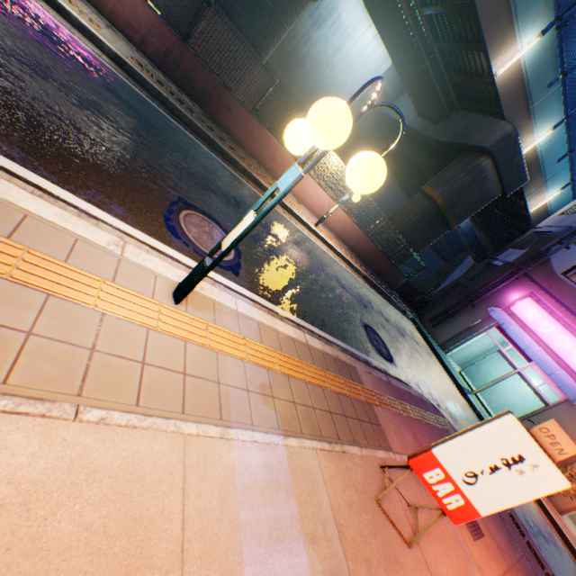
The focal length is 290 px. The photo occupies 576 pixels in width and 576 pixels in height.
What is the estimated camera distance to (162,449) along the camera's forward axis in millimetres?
1855

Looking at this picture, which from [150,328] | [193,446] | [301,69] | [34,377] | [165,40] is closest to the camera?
[34,377]

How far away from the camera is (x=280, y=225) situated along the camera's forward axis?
8.38m

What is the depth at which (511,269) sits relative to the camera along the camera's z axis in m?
15.5

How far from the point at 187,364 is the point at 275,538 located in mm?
1424

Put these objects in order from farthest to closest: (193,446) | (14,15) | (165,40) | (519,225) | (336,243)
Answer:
(519,225), (336,243), (165,40), (14,15), (193,446)

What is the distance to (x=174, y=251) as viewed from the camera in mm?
3680

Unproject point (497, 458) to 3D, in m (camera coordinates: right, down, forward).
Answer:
(2.09, 1.70, 2.88)

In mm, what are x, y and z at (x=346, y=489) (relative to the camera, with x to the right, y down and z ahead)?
(592, 2050, 2936)

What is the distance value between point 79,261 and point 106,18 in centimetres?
885

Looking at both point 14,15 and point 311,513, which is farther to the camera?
point 14,15

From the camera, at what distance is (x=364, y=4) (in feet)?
46.2

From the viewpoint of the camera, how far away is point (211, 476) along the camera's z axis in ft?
6.50

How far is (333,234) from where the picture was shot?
1355 cm

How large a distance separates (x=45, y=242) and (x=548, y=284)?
63.3 ft

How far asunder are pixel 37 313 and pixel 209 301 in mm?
1566

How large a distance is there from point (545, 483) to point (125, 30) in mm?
11924

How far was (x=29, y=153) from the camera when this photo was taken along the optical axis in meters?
2.89

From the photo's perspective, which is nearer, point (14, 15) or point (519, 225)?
point (14, 15)

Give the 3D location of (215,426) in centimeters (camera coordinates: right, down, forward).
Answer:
(-57, 108, 226)

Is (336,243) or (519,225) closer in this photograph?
(336,243)

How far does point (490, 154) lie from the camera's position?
14414 mm

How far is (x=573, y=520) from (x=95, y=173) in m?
21.5
